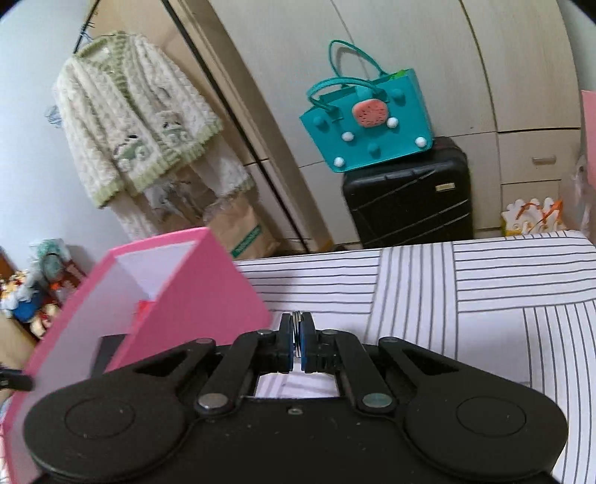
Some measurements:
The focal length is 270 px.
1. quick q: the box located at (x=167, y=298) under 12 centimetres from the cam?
no
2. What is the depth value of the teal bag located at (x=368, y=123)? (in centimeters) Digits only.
60.3
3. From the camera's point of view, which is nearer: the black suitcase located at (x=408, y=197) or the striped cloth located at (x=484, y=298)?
striped cloth
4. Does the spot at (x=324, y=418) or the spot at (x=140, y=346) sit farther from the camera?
spot at (x=140, y=346)
